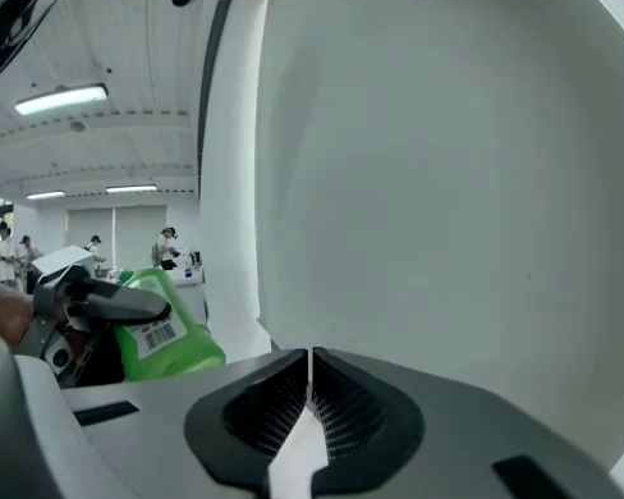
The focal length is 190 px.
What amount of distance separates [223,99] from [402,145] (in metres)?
0.709

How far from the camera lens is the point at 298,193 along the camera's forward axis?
0.366 metres

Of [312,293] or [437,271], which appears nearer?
[437,271]

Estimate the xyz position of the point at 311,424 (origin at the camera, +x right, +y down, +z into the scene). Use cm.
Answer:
(0.1, 52.8, 46.6)

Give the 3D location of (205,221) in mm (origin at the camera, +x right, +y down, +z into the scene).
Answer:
(-339, -88, 561)

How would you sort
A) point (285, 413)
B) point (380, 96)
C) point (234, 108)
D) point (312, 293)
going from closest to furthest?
point (285, 413) < point (380, 96) < point (312, 293) < point (234, 108)

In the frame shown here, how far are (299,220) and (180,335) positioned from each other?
0.934 feet

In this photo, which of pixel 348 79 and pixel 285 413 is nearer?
pixel 285 413

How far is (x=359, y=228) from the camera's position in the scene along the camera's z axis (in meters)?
0.237

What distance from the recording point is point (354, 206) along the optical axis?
239mm

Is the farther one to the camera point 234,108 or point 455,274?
point 234,108

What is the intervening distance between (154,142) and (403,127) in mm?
4761

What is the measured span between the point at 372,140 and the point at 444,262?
0.516ft

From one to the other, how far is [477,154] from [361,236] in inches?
5.92

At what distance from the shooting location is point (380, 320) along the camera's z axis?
8.38 inches

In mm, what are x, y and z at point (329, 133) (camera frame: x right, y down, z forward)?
(27, -179, 272)

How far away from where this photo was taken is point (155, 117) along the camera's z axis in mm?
2332

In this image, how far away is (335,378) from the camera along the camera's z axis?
0.078 meters

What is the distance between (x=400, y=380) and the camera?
6.3cm

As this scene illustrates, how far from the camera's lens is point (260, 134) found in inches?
22.27

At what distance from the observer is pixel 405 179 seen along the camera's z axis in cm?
17.5

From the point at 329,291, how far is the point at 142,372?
253mm

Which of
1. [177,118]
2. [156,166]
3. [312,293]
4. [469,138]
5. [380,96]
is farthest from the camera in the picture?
[156,166]
